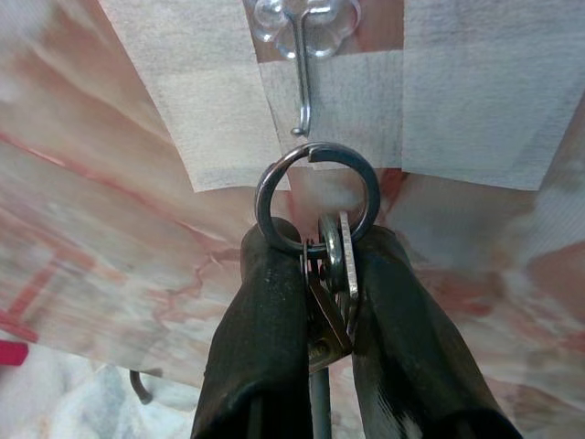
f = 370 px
Operator: How far do you reckon the keys @ [330, 265] is from point [484, 46] (millimeters)? Return JSON.
Robot: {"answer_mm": 54}
Operator: What's the camera depth reading for point [400, 26] (millimeters)? Return JSON.
Robot: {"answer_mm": 65}
Operator: Find the depth of the keys @ [330, 265]. [millimeters] Return JSON.
Robot: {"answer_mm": 88}
Operator: What's the camera depth reading for point [488, 294] (millimeters)? Return JSON.
Robot: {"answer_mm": 133}
Operator: what depth is point [132, 53] at
[millimeters] Return JSON.
Robot: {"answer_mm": 83}
Operator: What's the range from the camera to point [484, 46] (millimeters)? Return JSON.
Robot: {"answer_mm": 63}
Operator: camera to point [244, 90] distance pls
[millimeters] Return JSON.
Robot: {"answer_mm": 83}
